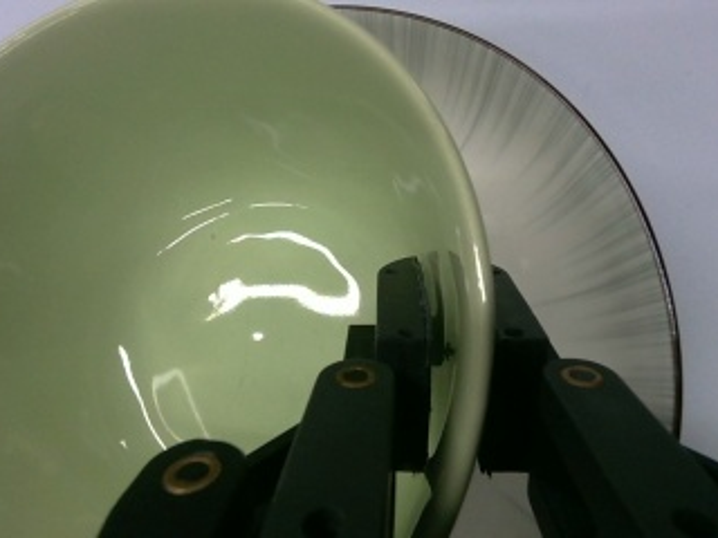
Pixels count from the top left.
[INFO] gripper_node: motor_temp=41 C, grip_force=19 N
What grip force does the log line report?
19 N
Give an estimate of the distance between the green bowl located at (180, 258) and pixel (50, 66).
50 millimeters
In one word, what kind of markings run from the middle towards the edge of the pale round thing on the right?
streaks
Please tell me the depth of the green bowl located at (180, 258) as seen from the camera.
125 millimeters
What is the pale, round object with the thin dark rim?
a plate
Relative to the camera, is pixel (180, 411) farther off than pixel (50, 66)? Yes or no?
Yes
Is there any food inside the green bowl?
No, it's empty.
